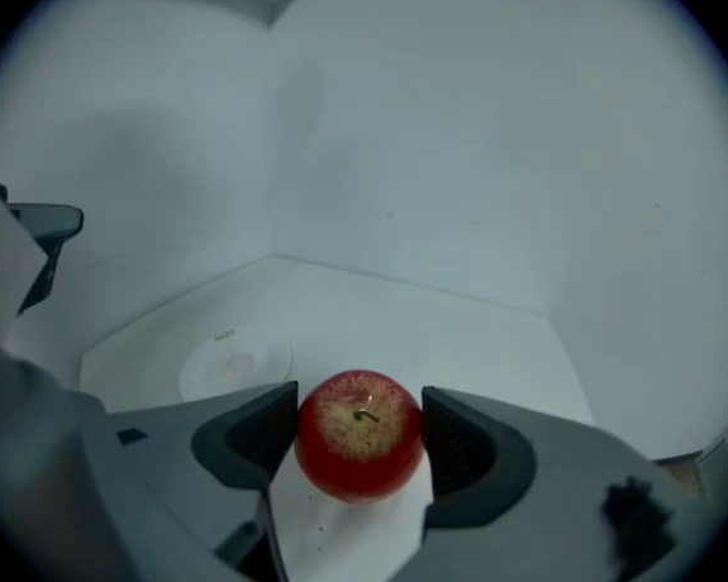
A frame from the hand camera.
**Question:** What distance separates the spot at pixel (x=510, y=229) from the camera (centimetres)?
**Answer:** About 30.8 cm from the camera.

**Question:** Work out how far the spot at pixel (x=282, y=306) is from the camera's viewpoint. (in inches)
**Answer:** Roughly 13.9 in.

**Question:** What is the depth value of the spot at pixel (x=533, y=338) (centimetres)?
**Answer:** That's 27.2 cm.

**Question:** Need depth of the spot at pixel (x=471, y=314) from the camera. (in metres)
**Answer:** I'd estimate 0.338 m.

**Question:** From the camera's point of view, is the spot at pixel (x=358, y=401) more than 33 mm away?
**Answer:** yes

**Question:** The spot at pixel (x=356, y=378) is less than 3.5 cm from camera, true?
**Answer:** no

